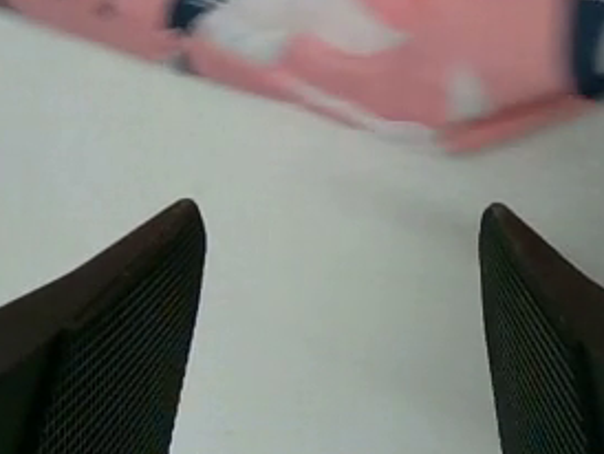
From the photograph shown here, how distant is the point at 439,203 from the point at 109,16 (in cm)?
13.8

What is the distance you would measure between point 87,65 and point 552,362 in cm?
26.9

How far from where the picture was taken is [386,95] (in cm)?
26.8

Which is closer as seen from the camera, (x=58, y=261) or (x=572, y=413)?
(x=572, y=413)

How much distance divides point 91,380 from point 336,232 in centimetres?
21.2

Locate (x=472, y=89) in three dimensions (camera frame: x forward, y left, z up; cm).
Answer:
(25.2, -5.1, 4.1)

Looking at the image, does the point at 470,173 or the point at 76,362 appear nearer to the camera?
the point at 76,362

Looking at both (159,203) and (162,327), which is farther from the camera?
(159,203)

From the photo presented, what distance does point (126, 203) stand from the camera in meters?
0.343

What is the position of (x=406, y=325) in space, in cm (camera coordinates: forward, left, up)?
(30.6, -3.7, -3.4)

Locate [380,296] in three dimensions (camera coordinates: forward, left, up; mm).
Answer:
(307, -28, -24)

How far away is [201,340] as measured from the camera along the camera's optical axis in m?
0.351

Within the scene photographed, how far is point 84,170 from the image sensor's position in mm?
347

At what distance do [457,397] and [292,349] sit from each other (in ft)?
0.213

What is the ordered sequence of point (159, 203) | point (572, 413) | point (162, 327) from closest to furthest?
point (572, 413) < point (162, 327) < point (159, 203)

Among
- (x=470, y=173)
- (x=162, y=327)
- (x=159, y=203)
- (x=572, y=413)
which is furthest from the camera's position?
(x=159, y=203)

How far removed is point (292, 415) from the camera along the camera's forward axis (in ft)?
1.128

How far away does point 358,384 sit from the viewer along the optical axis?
32.5 cm

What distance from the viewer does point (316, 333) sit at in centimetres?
32.5

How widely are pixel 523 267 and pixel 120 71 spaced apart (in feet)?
0.784

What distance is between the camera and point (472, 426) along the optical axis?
30.9 centimetres

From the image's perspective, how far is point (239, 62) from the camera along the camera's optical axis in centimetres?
29.1

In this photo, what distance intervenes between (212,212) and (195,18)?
0.241ft
